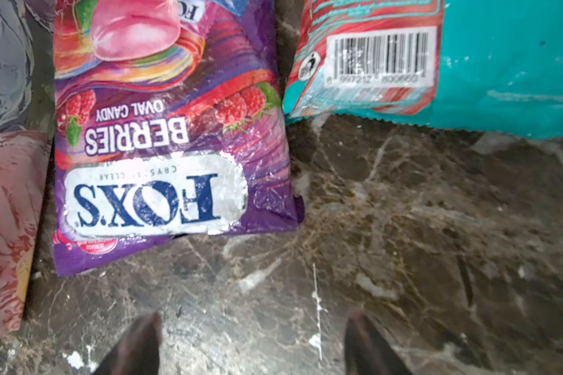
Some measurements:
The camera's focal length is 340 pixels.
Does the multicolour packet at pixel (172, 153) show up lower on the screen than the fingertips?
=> no
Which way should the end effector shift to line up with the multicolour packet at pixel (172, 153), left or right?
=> left
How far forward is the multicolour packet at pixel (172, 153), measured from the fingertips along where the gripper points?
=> 6 centimetres
